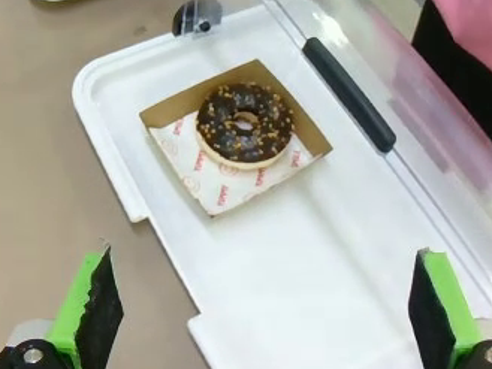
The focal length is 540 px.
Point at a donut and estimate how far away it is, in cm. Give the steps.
Location: (244, 121)
Endpoints: (196, 125), (292, 125)
Span in pixels = 292 - 196 = 96 px
Physical span: about 9.2 cm
Distance = focal length * physical span / span in pixels = 540 * 9.2 / 96 = 51.8 cm
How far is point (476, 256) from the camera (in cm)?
30.9
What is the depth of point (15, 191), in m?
0.480
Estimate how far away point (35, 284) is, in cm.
43.4
